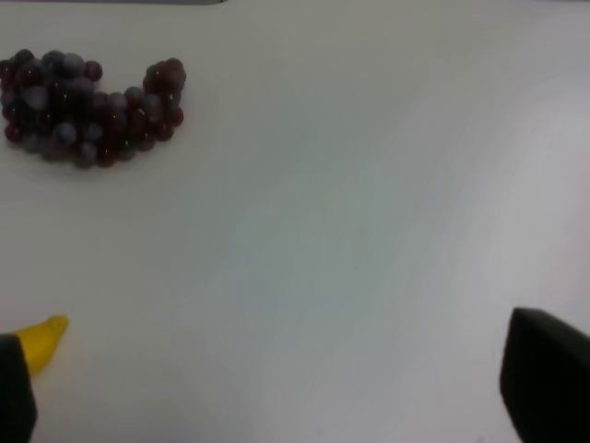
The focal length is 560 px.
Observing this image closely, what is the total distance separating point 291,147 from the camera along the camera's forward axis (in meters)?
0.491

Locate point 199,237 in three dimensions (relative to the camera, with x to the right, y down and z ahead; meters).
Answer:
(-0.078, 0.003, 0.439)

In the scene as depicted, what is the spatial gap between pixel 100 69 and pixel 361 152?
247mm

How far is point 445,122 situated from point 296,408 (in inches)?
11.23

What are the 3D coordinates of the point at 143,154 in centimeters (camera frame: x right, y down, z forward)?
(-13.5, -6.8, 49.0)

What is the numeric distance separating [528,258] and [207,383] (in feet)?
0.813

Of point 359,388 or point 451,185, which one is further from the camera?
point 451,185

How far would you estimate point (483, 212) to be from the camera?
446mm

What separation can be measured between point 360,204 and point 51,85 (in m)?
0.264

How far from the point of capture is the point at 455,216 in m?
0.444

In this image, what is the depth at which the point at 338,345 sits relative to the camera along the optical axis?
15.17 inches

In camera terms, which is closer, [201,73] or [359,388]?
[359,388]

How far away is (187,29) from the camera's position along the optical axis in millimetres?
588

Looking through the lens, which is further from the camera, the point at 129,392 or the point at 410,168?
the point at 410,168

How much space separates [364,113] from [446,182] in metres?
0.102

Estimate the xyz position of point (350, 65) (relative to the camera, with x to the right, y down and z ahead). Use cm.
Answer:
(4.9, -16.3, 55.0)

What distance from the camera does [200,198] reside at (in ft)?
1.512

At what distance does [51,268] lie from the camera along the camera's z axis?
42.6 cm

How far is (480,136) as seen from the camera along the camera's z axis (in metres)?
0.492

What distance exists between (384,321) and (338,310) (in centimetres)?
3.3

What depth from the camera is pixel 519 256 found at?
16.64 inches
